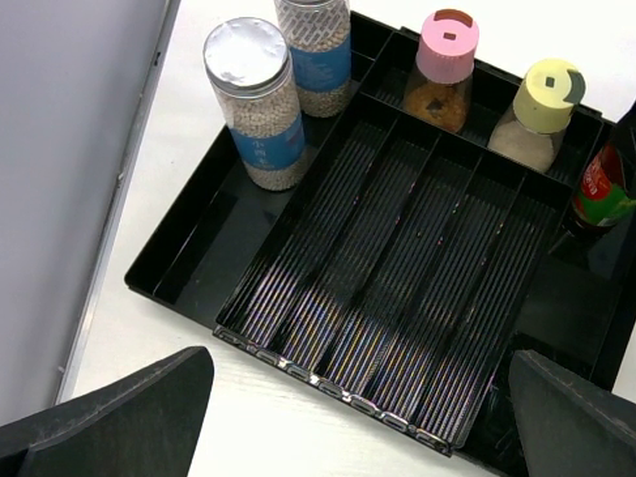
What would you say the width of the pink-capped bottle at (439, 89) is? Approximately 1.9 in.
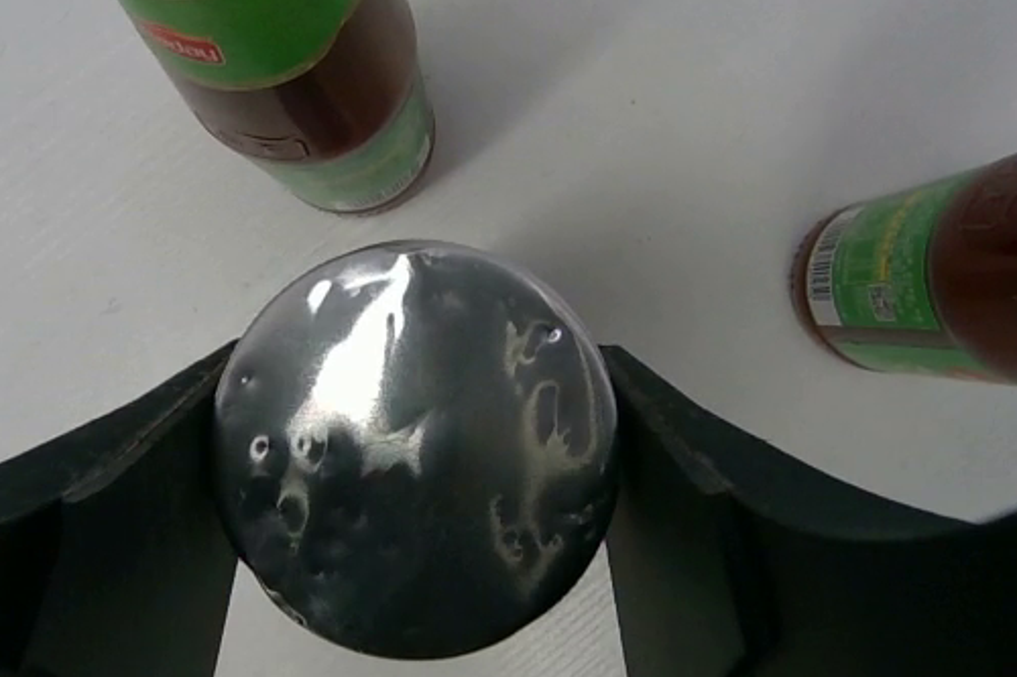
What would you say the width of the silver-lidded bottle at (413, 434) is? Approximately 2.2 in.
